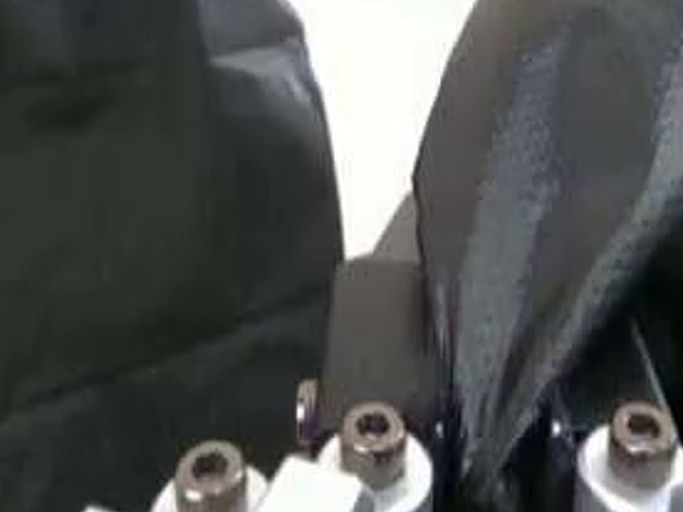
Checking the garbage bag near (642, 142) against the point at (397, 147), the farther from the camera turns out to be the point at (397, 147).
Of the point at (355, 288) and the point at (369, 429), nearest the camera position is the point at (369, 429).
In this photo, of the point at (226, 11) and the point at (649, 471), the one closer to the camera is the point at (649, 471).
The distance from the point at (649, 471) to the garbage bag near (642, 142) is 3.1 cm.
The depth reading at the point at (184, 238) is 44.6 cm.
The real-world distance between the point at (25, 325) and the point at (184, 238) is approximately 8.8 cm.
